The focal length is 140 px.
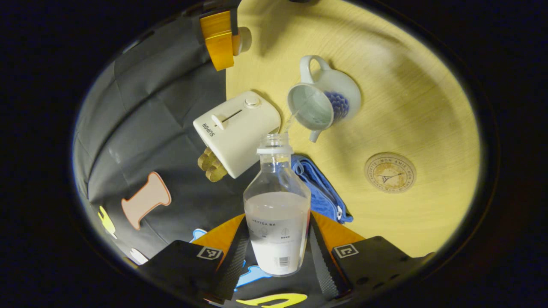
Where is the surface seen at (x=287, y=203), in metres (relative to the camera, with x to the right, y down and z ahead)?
(0.009, 0.039, 0.093)

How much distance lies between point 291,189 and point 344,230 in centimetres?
6.0

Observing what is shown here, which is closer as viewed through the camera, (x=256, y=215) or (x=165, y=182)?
(x=256, y=215)

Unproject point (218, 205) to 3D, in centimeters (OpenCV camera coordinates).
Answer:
(-18.5, 18.0, 39.4)

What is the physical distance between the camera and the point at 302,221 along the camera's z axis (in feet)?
0.316

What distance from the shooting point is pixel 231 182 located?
0.425 metres

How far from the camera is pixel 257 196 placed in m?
0.100

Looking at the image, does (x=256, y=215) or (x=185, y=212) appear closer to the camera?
(x=256, y=215)

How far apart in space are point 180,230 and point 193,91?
0.603m

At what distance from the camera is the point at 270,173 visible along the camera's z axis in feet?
0.355

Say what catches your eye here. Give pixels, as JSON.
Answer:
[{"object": "teapot lid", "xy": [236, 46]}, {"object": "water bottle", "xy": [277, 214]}, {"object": "wooden table", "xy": [407, 106]}, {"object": "blue cloth", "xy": [318, 188]}, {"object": "open teapot", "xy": [326, 103]}, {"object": "coaster", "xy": [390, 173]}]

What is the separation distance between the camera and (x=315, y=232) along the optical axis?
0.089 meters

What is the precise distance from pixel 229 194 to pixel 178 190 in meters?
0.177

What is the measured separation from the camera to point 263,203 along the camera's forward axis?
9.5 cm

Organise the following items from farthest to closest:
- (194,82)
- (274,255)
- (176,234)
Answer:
(194,82), (176,234), (274,255)

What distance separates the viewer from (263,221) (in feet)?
0.299

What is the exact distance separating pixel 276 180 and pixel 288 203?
2.3 centimetres

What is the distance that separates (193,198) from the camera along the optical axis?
1.235ft
